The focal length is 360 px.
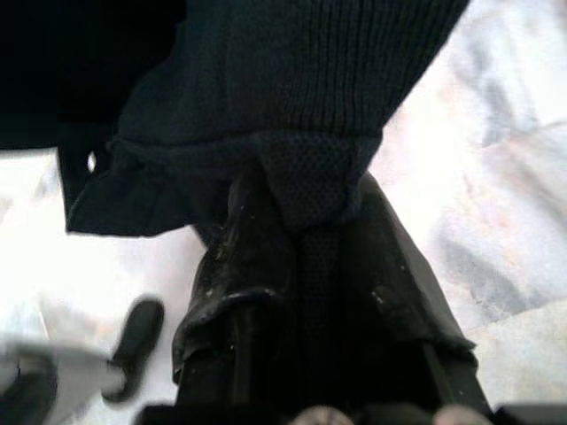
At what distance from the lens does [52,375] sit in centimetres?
42.4

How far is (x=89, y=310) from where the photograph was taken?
26.22 inches

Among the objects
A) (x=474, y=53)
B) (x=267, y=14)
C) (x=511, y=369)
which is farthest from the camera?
(x=474, y=53)

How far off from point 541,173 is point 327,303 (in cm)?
80.5

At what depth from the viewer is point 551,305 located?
64.2 cm

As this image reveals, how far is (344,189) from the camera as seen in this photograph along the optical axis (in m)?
0.062

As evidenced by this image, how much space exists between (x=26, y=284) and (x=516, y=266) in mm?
924

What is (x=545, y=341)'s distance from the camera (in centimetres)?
63.0

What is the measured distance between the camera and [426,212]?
68.2cm

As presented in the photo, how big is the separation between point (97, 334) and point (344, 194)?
731mm

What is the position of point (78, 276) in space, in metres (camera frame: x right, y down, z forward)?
(-0.393, 0.132, 0.681)

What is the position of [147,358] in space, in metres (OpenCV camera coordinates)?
(-0.241, 0.267, 0.630)

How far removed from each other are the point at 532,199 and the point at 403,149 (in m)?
0.262

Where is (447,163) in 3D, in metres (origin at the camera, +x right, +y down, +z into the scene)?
(0.321, -0.086, 0.699)

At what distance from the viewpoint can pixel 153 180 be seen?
14.2 cm

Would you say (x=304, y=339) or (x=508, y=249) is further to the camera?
(x=508, y=249)

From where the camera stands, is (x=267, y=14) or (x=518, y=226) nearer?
(x=267, y=14)

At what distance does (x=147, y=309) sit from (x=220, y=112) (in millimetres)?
631

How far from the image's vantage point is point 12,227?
70.9 cm

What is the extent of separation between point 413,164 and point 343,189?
0.687 metres

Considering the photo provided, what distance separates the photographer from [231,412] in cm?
5.8

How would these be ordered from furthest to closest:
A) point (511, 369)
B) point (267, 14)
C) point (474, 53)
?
point (474, 53), point (511, 369), point (267, 14)

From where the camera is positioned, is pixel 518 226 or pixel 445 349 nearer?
pixel 445 349
